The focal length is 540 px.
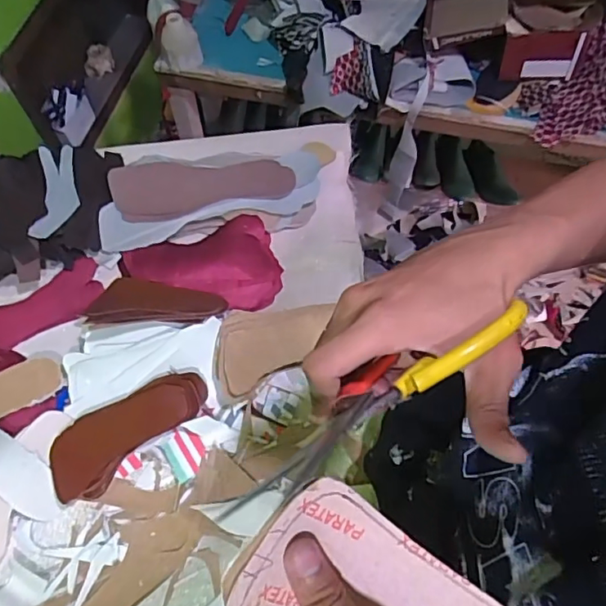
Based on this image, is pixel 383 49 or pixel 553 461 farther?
pixel 383 49

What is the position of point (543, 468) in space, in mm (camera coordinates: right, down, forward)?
(148, 102, 333)

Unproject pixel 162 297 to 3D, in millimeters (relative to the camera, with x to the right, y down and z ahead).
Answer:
(-188, -8, 722)

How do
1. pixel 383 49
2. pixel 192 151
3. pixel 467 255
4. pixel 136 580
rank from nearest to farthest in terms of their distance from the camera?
pixel 467 255
pixel 136 580
pixel 192 151
pixel 383 49

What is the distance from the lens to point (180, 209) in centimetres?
75.8

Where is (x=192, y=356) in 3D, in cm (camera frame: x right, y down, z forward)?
(-13.7, 6.6, 66.9)

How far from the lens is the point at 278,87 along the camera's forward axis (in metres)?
1.081

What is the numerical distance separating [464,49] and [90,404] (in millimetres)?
918

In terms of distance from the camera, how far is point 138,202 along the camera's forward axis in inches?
29.76

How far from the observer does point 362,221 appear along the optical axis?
168.4 cm

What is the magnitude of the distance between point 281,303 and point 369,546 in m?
0.505

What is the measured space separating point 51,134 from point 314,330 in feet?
3.536

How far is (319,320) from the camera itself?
682 millimetres

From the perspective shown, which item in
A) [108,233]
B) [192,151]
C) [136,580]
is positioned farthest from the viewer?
[192,151]

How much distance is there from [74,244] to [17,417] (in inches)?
9.15

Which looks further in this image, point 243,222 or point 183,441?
point 243,222

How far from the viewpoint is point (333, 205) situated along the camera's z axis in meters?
0.797

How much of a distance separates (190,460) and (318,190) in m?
0.415

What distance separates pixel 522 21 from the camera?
983 mm

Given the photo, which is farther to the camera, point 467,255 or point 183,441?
point 183,441

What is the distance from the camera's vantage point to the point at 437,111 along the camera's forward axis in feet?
3.441

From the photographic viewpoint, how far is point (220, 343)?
65.7 cm

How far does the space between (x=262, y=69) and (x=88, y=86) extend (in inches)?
23.87
